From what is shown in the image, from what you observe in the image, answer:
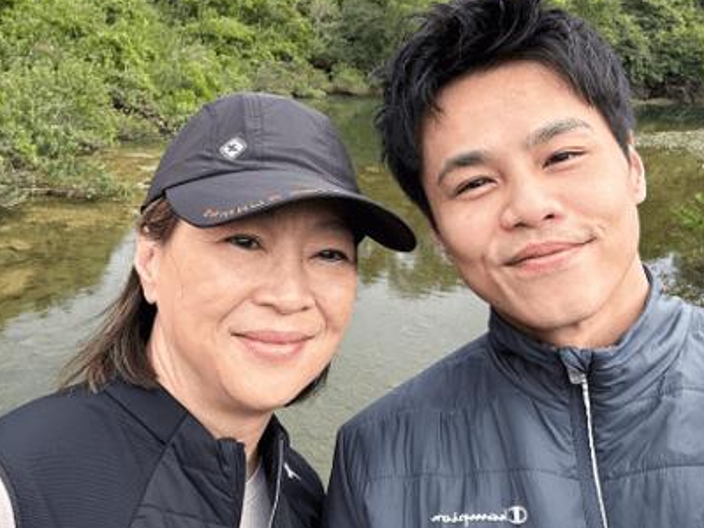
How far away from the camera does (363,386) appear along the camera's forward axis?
5.70 meters

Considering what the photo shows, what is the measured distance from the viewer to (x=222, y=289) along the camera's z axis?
1.27 metres

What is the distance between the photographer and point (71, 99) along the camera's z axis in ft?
38.4

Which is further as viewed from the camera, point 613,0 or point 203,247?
point 613,0

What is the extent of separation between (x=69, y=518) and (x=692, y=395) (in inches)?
40.0

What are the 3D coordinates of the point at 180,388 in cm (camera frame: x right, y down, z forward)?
(-31, 22, 137)

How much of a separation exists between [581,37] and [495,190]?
407 millimetres

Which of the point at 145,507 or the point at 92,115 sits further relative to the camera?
the point at 92,115

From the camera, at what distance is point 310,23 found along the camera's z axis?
1116 inches

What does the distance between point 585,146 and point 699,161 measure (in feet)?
54.9

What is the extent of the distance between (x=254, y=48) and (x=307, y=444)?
2113 centimetres

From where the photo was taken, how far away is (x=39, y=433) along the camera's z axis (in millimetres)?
1102

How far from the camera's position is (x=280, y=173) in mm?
1256

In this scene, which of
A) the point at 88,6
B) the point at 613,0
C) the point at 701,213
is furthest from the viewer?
the point at 613,0

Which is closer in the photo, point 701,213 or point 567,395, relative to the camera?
point 567,395

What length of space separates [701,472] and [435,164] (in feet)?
2.43

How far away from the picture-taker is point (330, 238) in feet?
4.44

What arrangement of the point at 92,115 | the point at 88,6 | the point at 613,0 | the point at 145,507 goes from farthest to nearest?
the point at 613,0 > the point at 88,6 > the point at 92,115 > the point at 145,507

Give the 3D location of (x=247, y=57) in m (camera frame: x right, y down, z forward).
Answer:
(-3.32, -6.55, 23.69)

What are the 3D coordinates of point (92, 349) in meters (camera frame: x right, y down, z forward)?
(-0.47, 0.15, 1.40)

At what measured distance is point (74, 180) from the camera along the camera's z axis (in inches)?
391

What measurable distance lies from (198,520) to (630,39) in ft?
112

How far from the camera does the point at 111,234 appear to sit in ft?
28.3
